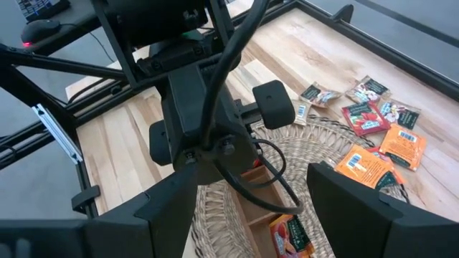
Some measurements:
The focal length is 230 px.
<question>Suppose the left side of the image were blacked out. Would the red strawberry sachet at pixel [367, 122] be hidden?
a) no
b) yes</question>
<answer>a)</answer>
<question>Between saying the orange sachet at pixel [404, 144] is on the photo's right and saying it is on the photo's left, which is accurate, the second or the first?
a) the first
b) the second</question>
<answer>a)</answer>
